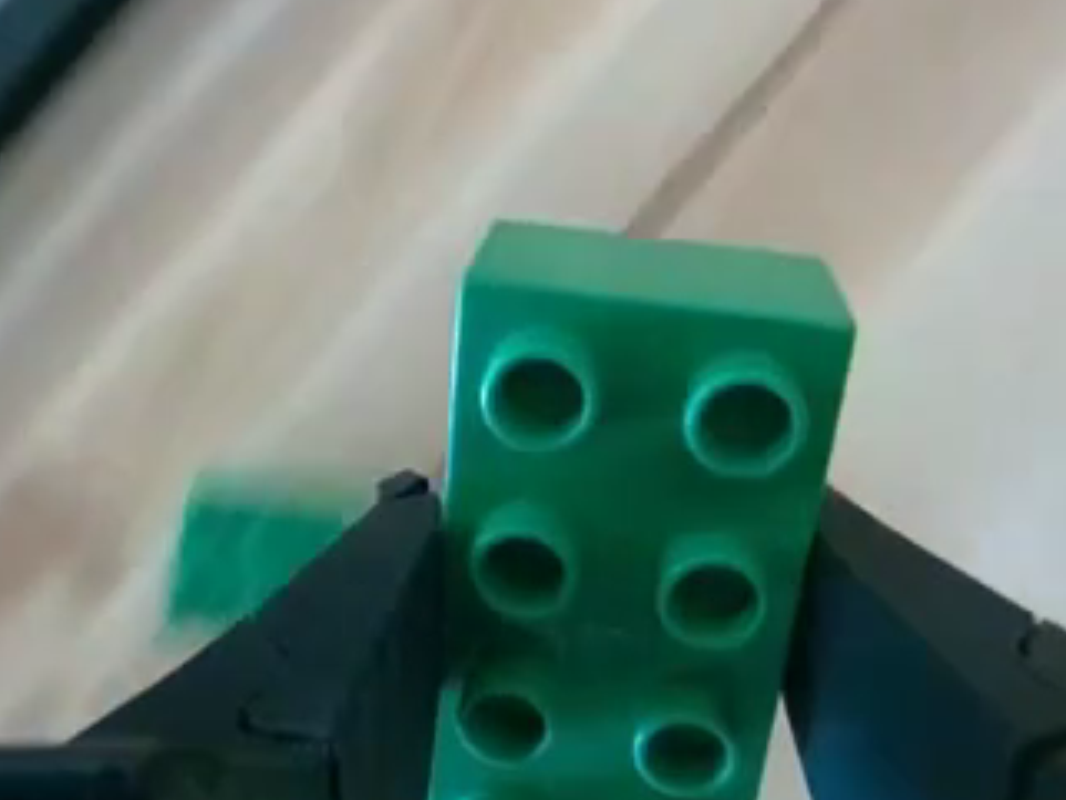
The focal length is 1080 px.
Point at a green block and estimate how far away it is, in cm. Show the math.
Location: (652, 350)
Endpoints: (450, 552), (795, 598)
Apparent size = sqrt((795 - 450)**2 + (598 - 552)**2) = 348 px
Actual size ~ 2.9 cm
Distance = focal length * actual size / apparent size = 1080 * 2.9 / 348 = 9.0 cm
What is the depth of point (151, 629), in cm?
23.0
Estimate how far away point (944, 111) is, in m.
0.217
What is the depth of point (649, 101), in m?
0.229
